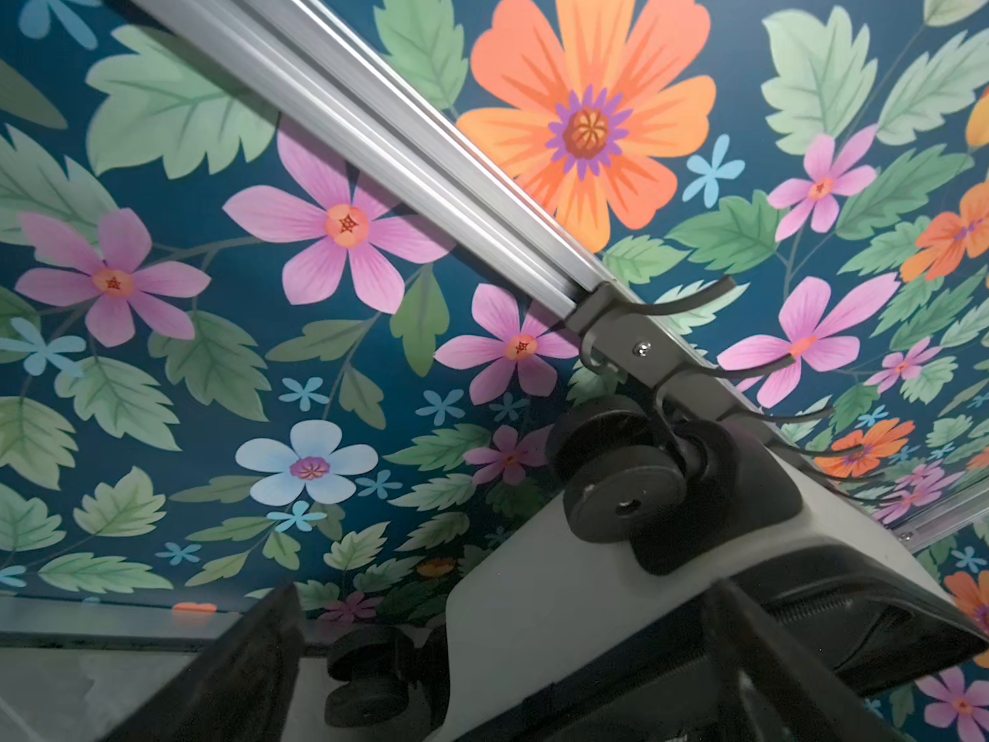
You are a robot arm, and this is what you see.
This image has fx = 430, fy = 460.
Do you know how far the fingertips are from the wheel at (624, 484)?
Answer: 107 mm.
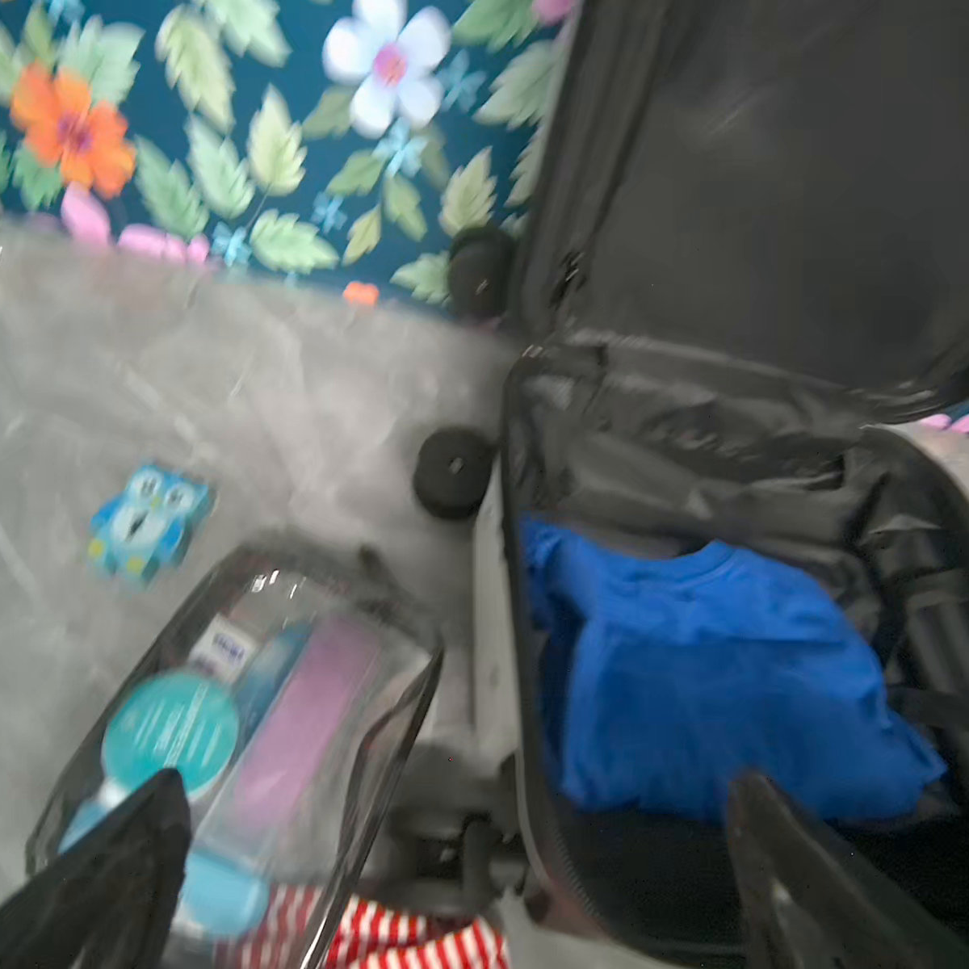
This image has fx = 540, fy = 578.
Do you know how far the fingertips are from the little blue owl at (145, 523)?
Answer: 327 mm.
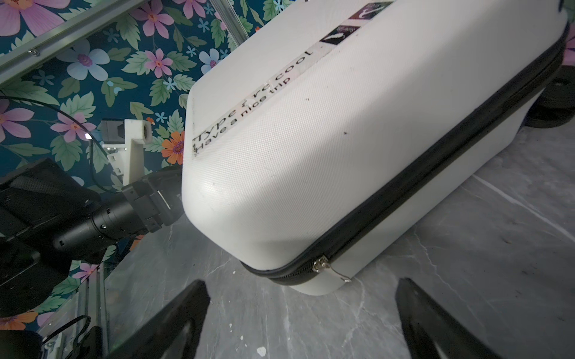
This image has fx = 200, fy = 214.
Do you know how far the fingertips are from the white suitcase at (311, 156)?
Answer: 64 mm.
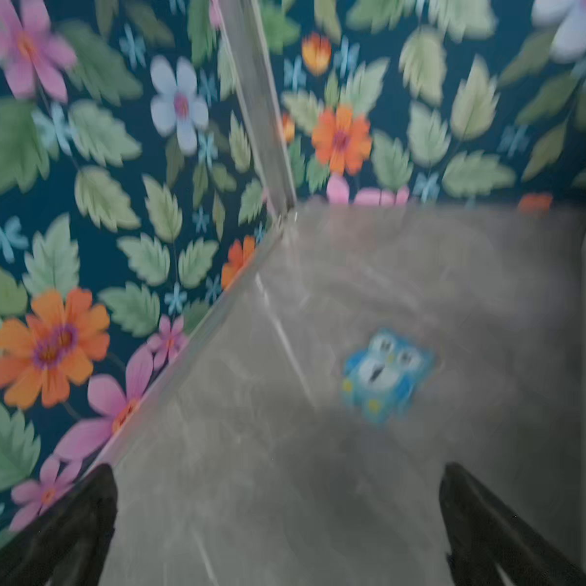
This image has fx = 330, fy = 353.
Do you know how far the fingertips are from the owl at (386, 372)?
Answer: 210 mm.
